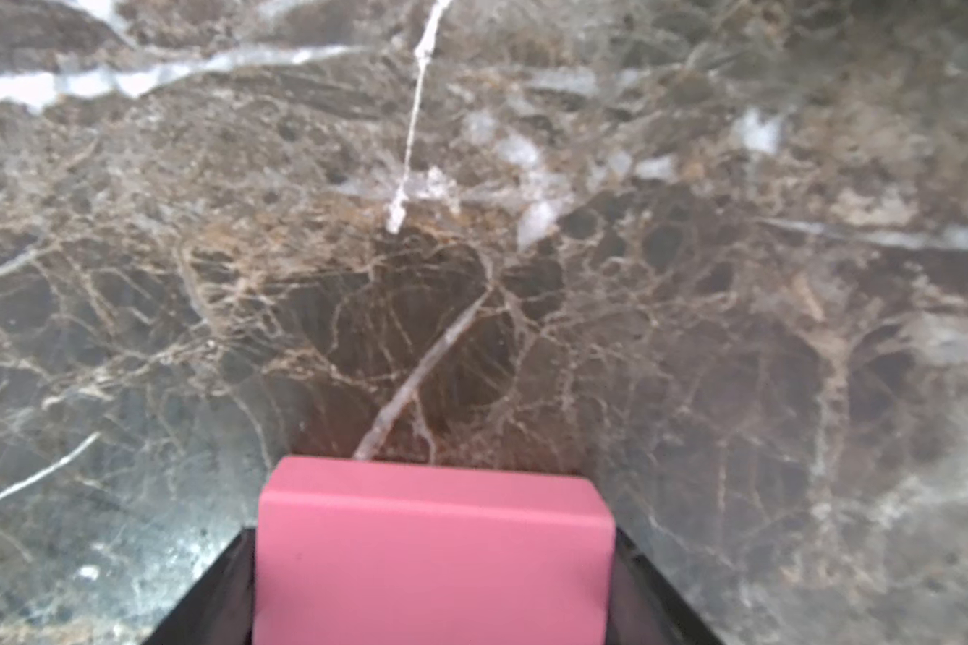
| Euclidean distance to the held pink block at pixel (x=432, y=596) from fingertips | 0.014 metres |
